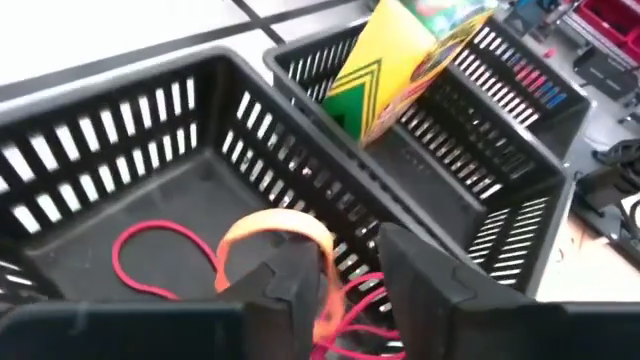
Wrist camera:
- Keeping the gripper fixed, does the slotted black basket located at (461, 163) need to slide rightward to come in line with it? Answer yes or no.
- No.
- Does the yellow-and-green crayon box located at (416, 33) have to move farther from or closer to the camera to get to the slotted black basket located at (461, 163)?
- Farther.
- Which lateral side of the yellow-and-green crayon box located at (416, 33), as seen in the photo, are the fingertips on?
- Left.
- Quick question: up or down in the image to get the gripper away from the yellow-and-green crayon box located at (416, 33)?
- Down.
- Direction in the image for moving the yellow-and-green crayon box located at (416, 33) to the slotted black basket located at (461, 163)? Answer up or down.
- Down.
